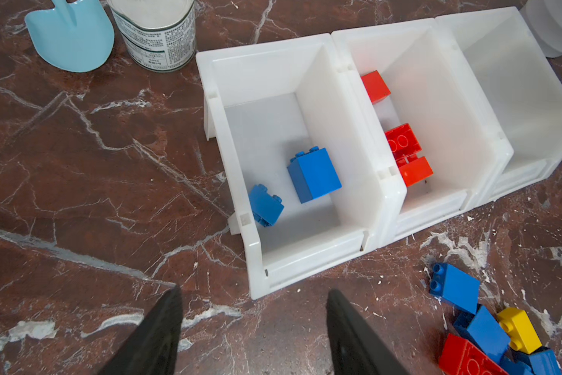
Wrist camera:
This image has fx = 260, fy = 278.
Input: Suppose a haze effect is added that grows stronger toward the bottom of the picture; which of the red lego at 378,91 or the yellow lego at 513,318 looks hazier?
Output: The yellow lego.
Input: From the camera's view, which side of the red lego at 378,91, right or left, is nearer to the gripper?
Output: Left.
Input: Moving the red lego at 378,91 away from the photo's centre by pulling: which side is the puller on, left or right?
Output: Right.
